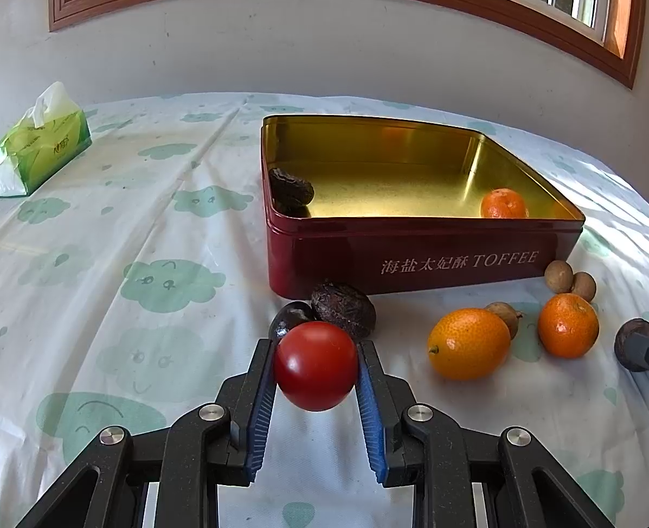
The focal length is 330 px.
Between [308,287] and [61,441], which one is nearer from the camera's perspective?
[61,441]

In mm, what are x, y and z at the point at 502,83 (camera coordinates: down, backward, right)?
(-400, -589, 401)

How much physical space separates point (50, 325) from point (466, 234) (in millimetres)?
245

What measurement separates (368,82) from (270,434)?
67.8 cm

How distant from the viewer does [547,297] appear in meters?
0.199

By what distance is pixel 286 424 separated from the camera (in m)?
0.128

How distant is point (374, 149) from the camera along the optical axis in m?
0.319

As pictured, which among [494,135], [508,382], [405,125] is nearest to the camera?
[508,382]

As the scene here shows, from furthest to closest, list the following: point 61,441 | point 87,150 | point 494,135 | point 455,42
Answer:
1. point 455,42
2. point 494,135
3. point 87,150
4. point 61,441

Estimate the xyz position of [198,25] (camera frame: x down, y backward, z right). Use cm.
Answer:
(-50.3, -53.5, -26.1)

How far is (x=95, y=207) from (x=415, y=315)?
0.266 m

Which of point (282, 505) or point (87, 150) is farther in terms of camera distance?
point (87, 150)

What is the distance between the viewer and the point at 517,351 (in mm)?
163

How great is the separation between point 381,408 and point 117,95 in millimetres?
872

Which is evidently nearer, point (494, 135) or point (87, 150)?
point (87, 150)

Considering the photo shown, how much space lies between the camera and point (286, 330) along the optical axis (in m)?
0.143

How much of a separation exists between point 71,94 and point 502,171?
962 millimetres

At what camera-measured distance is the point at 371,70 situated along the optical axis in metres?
0.603

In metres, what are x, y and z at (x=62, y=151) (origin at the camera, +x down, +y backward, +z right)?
(-0.132, -0.283, -0.305)

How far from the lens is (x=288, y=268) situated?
6.64 inches

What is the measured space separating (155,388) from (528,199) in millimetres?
319

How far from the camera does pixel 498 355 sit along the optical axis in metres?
0.134

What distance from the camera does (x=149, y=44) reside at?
1.808 ft
